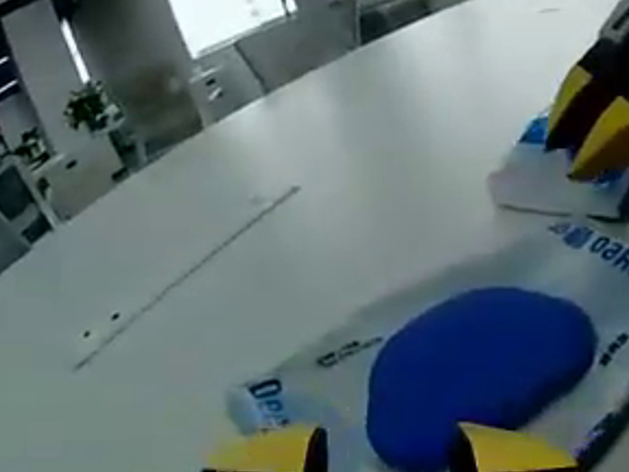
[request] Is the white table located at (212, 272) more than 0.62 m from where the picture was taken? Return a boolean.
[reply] False
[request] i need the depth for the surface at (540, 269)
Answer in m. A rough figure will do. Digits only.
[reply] 0.22
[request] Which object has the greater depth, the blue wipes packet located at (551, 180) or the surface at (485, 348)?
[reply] blue wipes packet located at (551, 180)
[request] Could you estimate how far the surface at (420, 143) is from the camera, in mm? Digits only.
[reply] 482
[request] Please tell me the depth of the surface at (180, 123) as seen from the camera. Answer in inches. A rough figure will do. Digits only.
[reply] 100
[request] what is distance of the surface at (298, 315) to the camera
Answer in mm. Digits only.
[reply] 308
